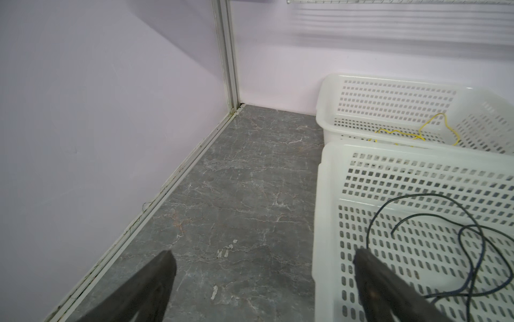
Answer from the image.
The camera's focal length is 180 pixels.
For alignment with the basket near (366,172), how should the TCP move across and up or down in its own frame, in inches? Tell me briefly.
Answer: It's 7.0 in right and 2.6 in down.
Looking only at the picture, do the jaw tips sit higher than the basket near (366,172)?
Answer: No.
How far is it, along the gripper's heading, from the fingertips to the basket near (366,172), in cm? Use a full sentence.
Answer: Along where the gripper points, the separation between its tips and the basket near (366,172) is 19.3 cm.
